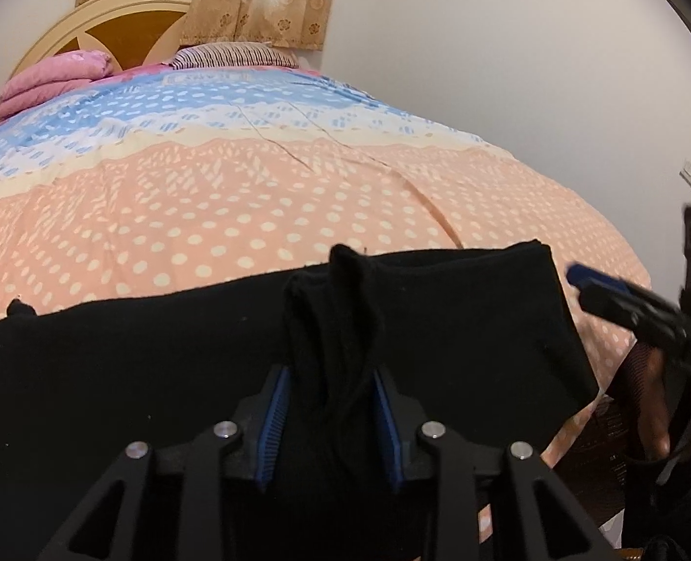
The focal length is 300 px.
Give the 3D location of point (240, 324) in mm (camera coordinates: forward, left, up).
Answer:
(118, 43, -18)

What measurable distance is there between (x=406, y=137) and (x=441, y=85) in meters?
1.15

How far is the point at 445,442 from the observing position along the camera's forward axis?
0.07m

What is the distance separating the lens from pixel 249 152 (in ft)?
0.97

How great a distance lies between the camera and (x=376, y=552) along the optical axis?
73 millimetres

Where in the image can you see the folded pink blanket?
(47, 81)

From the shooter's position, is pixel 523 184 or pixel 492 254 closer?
pixel 492 254

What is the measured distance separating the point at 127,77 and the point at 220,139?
1.06m

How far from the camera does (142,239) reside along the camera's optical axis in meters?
0.16

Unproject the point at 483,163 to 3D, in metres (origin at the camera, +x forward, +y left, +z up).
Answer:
(0.441, -0.234, 0.199)

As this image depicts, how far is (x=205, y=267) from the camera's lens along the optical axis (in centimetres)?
15.4

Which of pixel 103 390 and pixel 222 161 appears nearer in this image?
pixel 103 390

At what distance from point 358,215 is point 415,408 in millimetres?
163

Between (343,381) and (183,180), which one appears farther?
(183,180)

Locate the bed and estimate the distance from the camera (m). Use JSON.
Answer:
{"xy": [238, 198], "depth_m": 0.216}

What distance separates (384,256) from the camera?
17.2cm

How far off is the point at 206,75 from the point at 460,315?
1071mm

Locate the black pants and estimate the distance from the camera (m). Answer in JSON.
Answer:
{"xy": [140, 355], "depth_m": 0.098}

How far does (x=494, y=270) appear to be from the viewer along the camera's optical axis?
0.586 ft

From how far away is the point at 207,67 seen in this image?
96.2 cm
